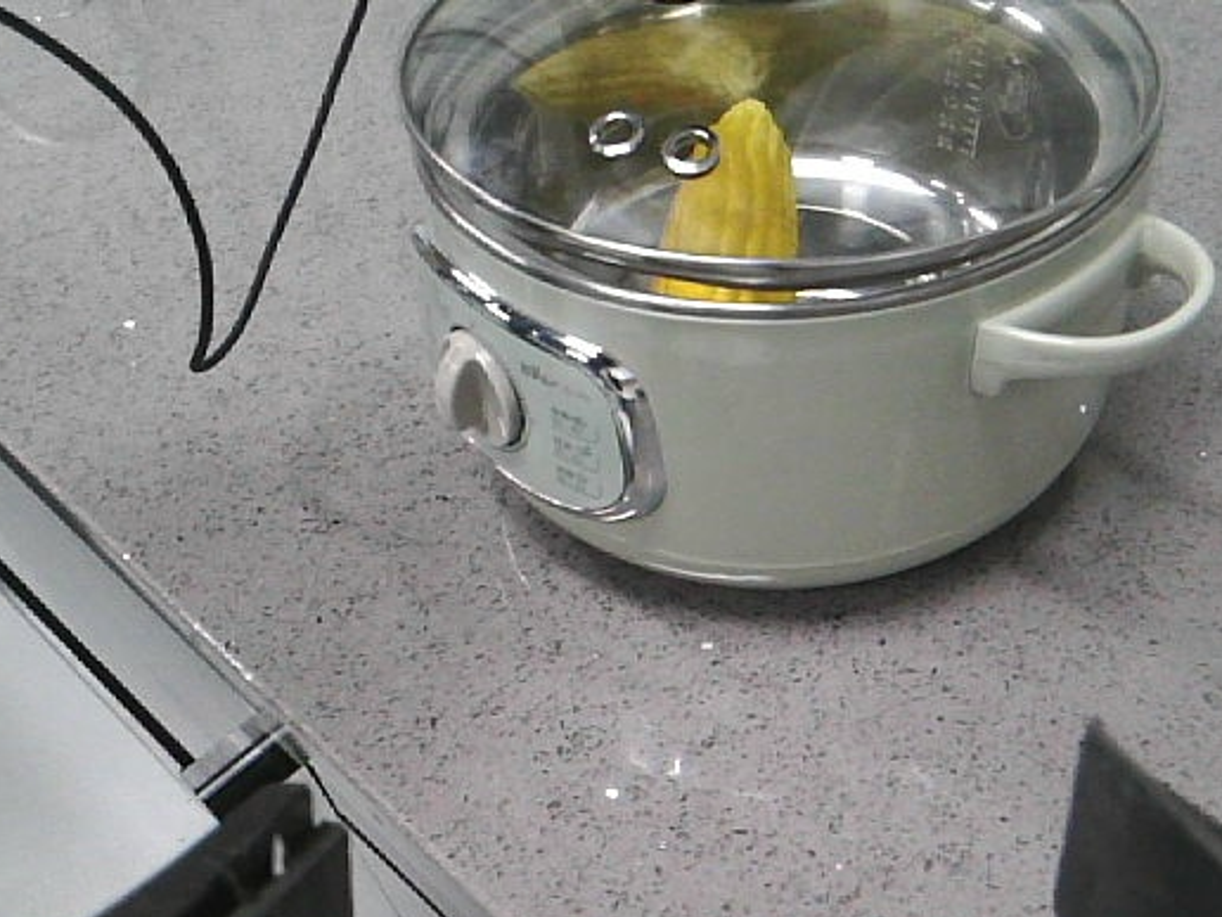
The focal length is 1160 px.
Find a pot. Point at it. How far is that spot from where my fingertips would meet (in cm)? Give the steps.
Where the fingertips would meet: pixel (704, 861), depth ~ 11.7 cm
Pot: pixel (785, 271), depth ~ 30.6 cm
Forward = object depth - fingertip depth = 30.6 - 11.7 = 18.9 cm
Right of the fingertips ~ 2.6 cm
Down from the fingertips ~ -10.3 cm
Distance = sqrt(forward**2 + right**2 + down**2) = sqrt(18.9**2 + 2.6**2 + (-10.3)**2) = 21.7 cm
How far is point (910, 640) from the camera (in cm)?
40.0
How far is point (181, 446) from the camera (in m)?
0.491
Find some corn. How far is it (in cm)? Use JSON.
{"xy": [737, 212], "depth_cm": 41.7}
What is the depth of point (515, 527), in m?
0.449
